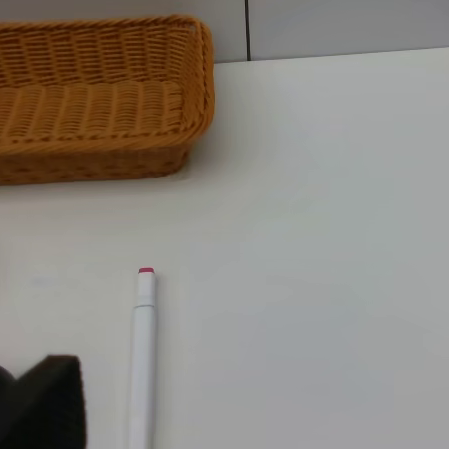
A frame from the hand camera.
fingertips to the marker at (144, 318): 13 inches
